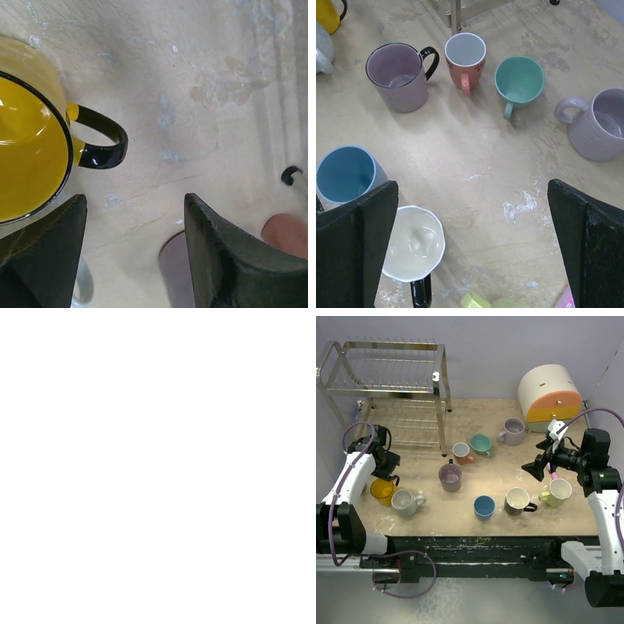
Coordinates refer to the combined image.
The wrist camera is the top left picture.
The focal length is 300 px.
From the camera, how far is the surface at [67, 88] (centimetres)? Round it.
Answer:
22
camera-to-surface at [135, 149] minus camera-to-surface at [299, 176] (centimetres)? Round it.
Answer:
-5
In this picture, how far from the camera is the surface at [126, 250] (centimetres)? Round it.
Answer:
32
